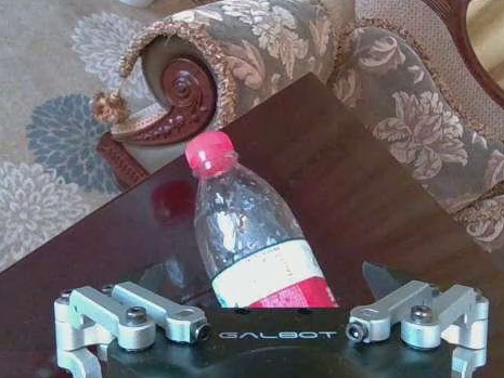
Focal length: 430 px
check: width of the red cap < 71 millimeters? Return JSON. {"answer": true}
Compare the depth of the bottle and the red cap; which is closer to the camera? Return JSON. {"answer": "bottle"}
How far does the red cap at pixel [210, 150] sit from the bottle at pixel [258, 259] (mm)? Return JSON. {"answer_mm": 81}
